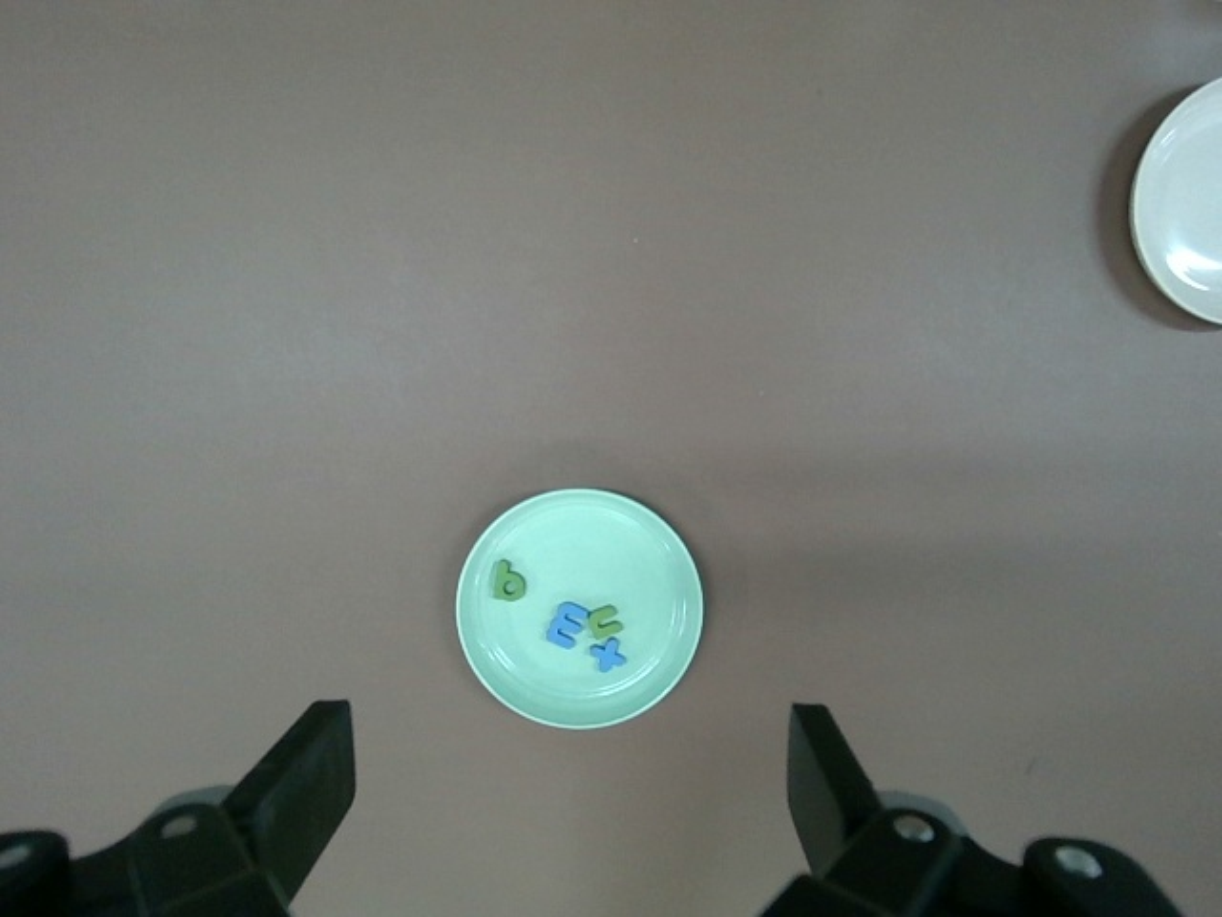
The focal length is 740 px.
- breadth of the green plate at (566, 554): 199 mm
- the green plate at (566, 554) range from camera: 617 mm
